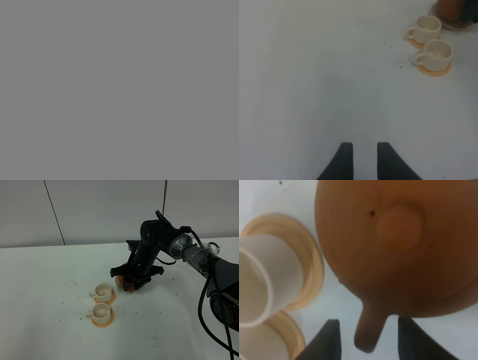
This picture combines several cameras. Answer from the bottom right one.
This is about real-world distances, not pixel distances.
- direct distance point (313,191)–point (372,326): 9.4 centimetres
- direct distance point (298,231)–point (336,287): 4.5 centimetres
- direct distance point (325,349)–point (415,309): 3.8 centimetres
